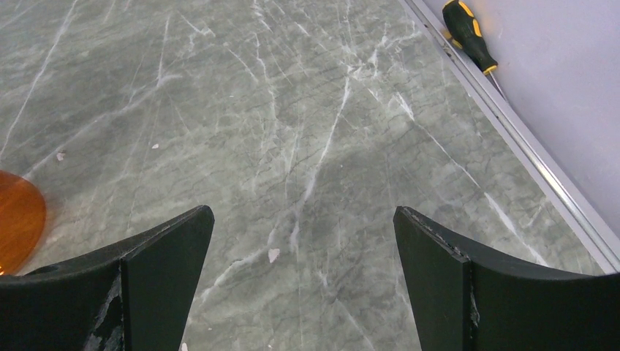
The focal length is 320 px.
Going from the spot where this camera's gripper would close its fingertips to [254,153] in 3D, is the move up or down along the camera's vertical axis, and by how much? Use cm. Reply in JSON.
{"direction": "up", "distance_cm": 3.5}

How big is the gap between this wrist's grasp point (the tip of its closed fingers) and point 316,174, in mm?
92

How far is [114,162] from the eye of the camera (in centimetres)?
24.9

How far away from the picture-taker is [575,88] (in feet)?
0.793

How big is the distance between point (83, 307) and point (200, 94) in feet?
0.792

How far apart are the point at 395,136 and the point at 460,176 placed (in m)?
0.058

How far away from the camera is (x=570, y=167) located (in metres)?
0.248

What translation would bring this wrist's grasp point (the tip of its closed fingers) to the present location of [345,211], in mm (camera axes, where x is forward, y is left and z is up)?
(74, -27, -8)

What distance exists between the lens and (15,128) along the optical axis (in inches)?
10.59

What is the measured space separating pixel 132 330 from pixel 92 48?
1.100ft

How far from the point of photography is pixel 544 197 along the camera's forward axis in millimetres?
225

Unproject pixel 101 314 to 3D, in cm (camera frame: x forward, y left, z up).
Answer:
(7.3, 5.0, -3.3)

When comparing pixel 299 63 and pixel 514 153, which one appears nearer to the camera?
pixel 514 153

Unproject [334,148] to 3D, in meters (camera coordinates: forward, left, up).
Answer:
(0.250, -0.015, 0.020)

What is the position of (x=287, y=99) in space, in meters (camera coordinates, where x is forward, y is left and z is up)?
(0.276, 0.024, 0.064)

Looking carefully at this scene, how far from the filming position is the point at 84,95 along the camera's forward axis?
285 millimetres

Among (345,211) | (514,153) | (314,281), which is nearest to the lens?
(314,281)

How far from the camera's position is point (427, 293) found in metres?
0.108

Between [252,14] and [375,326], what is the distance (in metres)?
0.315

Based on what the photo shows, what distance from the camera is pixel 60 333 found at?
0.062 m

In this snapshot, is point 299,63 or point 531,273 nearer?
point 531,273

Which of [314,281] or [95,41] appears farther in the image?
[95,41]

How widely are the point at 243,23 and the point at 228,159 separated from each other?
0.167 metres

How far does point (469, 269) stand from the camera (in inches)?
3.10

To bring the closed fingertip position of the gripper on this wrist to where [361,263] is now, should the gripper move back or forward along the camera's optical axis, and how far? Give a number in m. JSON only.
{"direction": "forward", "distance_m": 0.057}

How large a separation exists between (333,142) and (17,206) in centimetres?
23.2

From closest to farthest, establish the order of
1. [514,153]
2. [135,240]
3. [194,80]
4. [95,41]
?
[135,240] < [514,153] < [194,80] < [95,41]
